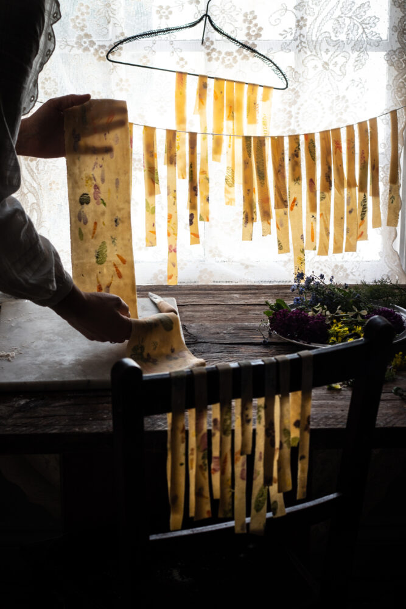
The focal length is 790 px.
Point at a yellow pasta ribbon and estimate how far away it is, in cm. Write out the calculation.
Pixel: (100, 198)
Endpoints: (93, 99), (133, 316)
Size in pixels = sqrt((133 - 93)^2 + (316 - 99)^2) = 221 px
True size: about 48.0 cm
Distance = focal length * true size / size in pixels = 790 * 48.0 / 221 = 171.6 cm
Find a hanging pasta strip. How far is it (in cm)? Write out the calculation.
Pixel: (243, 443)
Endpoints: (238, 531), (246, 362)
Size in pixels = sqrt((246 - 238)^2 + (531 - 362)^2) = 169 px
True size: about 25.1 cm
Distance = focal length * true size / size in pixels = 790 * 25.1 / 169 = 117.3 cm
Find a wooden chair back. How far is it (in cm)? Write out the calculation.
Pixel: (308, 511)
Endpoints: (116, 468), (374, 421)
Size in pixels = sqrt((374 - 116)^2 + (468 - 421)^2) = 262 px
True size: about 38.5 cm
Distance = focal length * true size / size in pixels = 790 * 38.5 / 262 = 116.1 cm
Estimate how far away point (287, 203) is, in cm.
226.2
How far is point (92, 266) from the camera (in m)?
1.742
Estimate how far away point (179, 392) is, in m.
1.098
